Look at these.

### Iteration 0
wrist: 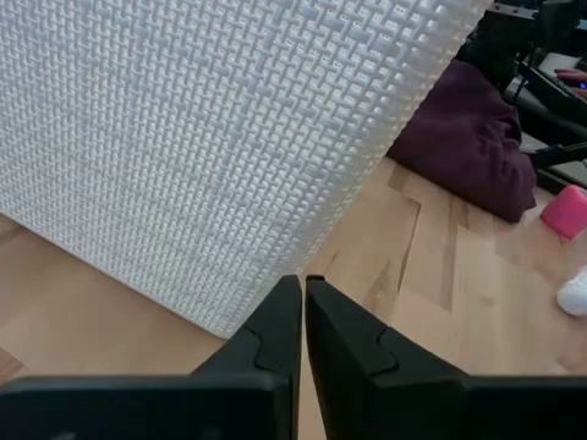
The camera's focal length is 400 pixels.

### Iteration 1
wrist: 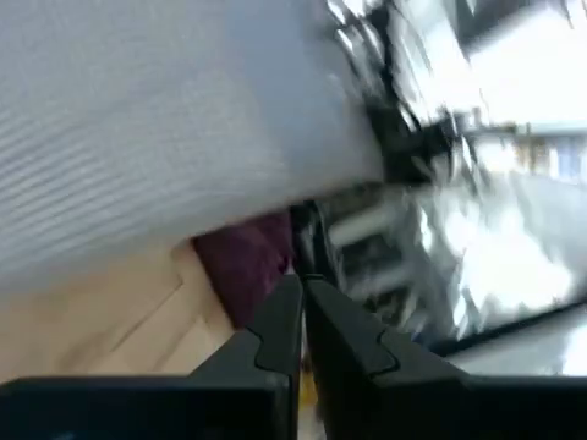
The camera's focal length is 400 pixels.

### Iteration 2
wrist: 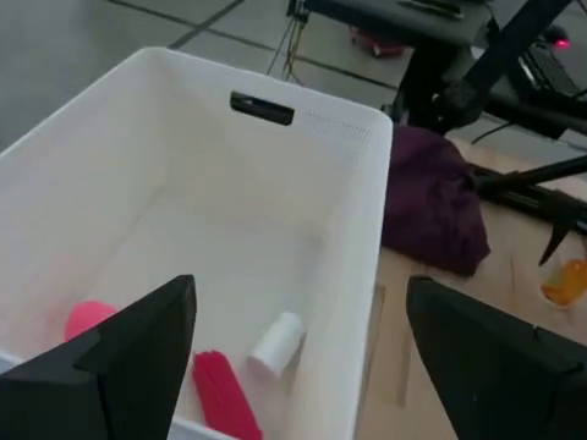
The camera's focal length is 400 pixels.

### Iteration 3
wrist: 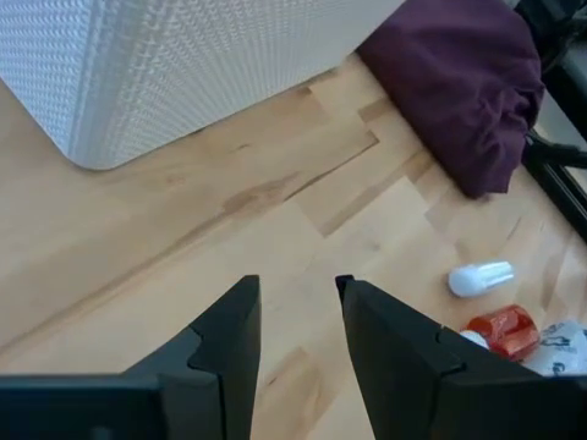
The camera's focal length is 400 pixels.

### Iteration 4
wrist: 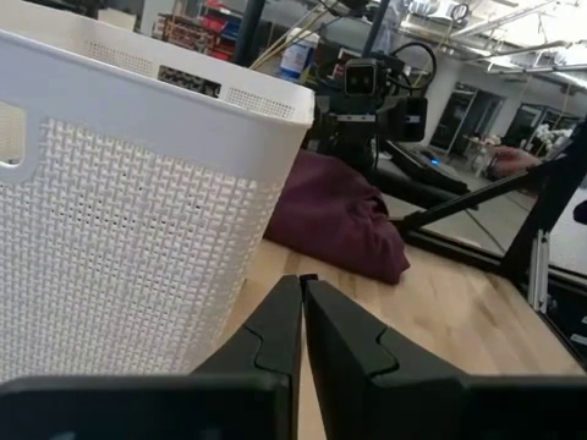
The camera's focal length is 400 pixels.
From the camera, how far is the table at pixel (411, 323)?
15.8 in

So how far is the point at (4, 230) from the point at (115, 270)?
2.0 in

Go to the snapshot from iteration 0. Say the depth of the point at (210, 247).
6.5 in

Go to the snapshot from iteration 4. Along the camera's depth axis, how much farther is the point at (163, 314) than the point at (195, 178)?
1.1 in

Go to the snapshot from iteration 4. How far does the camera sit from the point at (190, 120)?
5.6 in

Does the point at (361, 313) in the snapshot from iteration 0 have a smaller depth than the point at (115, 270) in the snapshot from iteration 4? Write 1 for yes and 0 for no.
1

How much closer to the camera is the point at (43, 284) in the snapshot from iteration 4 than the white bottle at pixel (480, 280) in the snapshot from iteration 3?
8.6 in

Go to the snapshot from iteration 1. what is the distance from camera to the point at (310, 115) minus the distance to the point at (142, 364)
-6.8 in

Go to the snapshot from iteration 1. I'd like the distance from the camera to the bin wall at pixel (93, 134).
4.8 in

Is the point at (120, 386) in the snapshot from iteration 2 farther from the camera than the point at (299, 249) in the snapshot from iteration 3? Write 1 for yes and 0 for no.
0

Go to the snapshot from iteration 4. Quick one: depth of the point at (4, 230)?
6.3 in

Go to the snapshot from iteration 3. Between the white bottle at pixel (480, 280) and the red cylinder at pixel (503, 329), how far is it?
1.9 in

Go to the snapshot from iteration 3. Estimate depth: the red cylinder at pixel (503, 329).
14.1 in

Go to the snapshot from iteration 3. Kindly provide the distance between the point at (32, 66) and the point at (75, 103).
1.3 in

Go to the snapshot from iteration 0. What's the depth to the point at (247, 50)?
4.9 in

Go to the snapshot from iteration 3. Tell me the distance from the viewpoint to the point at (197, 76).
8.4 in

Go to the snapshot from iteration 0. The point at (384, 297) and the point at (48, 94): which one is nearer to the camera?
The point at (48, 94)

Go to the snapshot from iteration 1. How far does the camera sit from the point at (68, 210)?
5.1 in

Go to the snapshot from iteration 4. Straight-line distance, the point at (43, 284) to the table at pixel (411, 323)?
13.2 in

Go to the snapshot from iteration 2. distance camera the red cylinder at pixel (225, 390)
15.5 in

